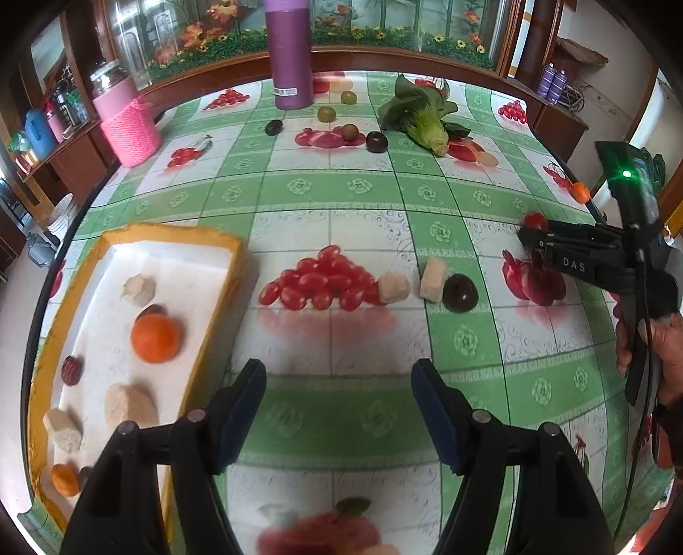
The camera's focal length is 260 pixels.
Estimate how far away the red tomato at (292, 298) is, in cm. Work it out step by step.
Real size ≈ 2.0 cm
Edges: (280, 293), (305, 305)
Size in pixels = √((305 − 280)² + (305 − 293)²) = 28 px
Distance = focal length × real size ÷ size in pixels = 260 × 2.0 ÷ 28 = 18.6 cm
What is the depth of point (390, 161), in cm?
26.1
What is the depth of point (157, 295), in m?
0.181
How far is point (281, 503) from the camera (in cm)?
11.9
